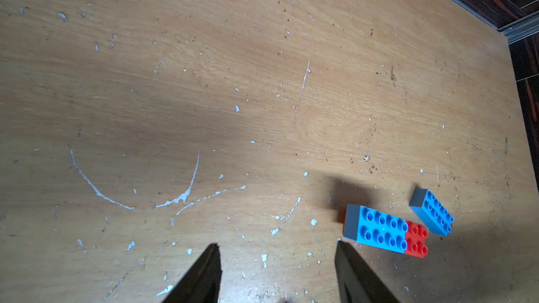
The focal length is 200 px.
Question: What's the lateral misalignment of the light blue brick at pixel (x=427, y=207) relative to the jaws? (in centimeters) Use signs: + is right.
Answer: +22.0

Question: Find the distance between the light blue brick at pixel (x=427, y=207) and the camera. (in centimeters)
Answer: 28.7

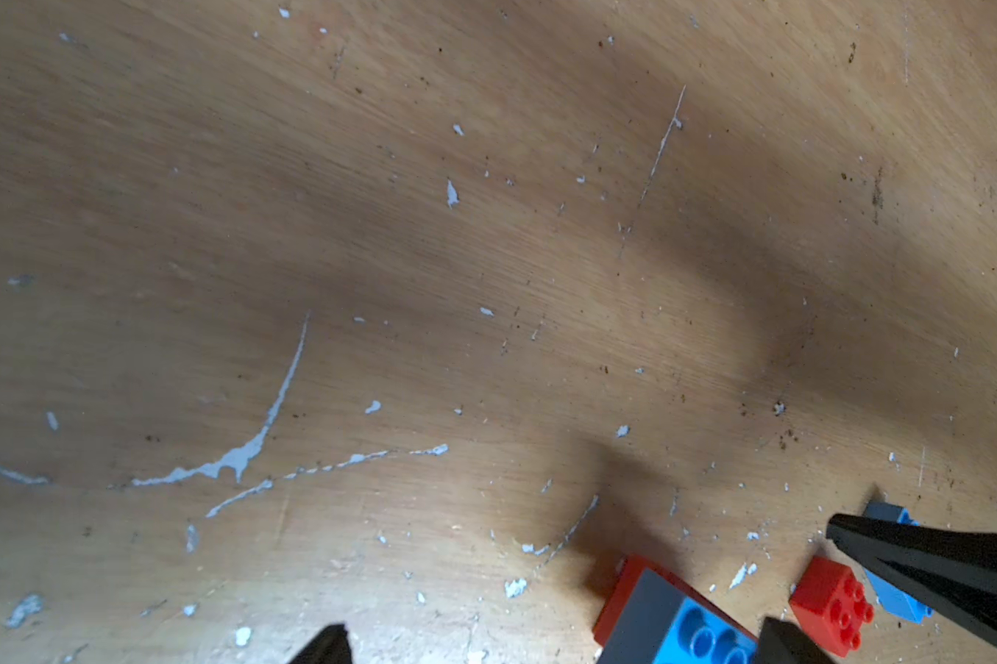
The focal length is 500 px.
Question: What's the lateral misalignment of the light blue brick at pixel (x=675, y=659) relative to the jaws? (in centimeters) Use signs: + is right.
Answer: +4.1

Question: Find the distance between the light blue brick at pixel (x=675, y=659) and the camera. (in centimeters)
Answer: 15.5

